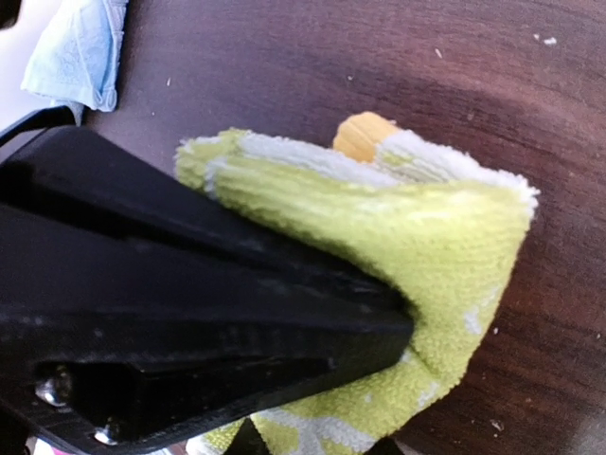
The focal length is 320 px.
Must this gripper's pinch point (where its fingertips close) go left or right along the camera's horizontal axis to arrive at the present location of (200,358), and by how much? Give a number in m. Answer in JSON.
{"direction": "left", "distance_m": 0.016}

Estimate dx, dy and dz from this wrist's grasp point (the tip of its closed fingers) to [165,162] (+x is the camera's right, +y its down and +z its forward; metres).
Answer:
(-0.075, -0.087, 0.061)

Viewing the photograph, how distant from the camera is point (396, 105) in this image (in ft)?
0.26

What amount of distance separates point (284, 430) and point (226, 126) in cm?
10.7

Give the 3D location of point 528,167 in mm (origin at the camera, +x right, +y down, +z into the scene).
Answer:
(51, -14, 62)

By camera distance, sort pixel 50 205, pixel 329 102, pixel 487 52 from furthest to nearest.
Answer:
pixel 329 102, pixel 487 52, pixel 50 205

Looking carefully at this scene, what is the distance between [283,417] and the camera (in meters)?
0.07

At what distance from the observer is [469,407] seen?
0.07m

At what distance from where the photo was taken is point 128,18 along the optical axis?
0.596ft

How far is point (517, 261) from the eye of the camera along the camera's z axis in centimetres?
6.5

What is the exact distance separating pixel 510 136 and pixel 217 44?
0.12m

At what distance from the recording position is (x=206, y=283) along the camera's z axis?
0.04 meters

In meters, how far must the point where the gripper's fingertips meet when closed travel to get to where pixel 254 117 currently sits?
0.10

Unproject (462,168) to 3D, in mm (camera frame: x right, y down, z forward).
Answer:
(30, -11, 57)

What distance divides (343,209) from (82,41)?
24.0 centimetres

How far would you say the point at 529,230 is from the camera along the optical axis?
0.207 feet

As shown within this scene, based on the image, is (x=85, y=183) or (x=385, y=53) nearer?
(x=85, y=183)

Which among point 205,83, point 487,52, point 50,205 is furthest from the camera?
point 205,83

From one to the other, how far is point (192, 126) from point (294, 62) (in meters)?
0.06

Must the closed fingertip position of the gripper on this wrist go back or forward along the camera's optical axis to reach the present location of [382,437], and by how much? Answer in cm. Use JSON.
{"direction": "back", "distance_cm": 3.1}

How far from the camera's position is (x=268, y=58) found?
0.10m

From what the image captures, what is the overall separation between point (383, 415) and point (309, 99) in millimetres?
89

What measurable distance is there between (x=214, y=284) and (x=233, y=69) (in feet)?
0.34

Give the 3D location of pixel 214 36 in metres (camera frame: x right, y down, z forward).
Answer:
(-0.041, -0.083, 0.121)

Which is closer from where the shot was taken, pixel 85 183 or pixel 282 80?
pixel 85 183

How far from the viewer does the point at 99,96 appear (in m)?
0.19

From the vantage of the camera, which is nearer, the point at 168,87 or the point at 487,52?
the point at 487,52
